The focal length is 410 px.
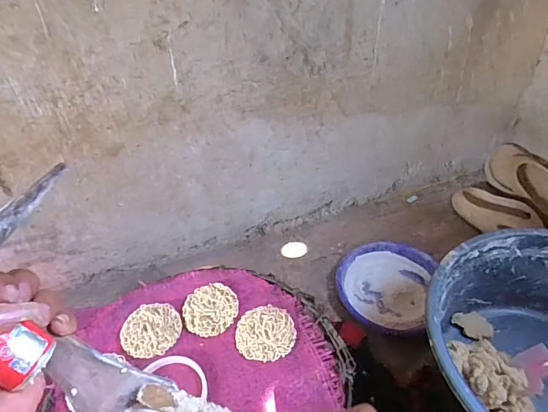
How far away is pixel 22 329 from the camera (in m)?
0.23

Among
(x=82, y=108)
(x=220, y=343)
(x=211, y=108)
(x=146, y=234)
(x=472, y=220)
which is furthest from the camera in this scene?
(x=472, y=220)

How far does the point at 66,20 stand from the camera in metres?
0.56

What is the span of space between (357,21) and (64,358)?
678mm

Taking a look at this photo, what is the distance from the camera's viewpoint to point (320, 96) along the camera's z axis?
0.79 metres

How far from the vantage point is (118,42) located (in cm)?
59.5

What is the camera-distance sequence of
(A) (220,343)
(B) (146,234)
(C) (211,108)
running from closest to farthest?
1. (A) (220,343)
2. (C) (211,108)
3. (B) (146,234)

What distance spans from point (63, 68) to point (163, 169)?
0.768ft

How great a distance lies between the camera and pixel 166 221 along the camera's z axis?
0.83 metres

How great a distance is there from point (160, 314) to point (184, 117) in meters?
0.34

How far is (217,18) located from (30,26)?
0.26m

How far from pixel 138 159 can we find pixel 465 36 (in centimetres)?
67.5

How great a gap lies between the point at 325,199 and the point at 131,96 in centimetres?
48.4

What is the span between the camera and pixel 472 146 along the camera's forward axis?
1030 mm

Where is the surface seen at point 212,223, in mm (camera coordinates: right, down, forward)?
(-130, 37, 871)

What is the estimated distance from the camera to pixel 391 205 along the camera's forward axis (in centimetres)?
102.2

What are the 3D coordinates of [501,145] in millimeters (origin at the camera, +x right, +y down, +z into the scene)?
(584, -155, 1054)

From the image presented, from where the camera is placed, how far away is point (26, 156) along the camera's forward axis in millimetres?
645

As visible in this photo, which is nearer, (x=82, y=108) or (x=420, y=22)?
(x=82, y=108)

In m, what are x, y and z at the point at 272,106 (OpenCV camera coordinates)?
(-0.004, -0.185, 0.759)

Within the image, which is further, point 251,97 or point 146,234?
point 146,234

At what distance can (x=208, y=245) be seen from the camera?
2.953ft

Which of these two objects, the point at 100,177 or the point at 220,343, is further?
the point at 100,177
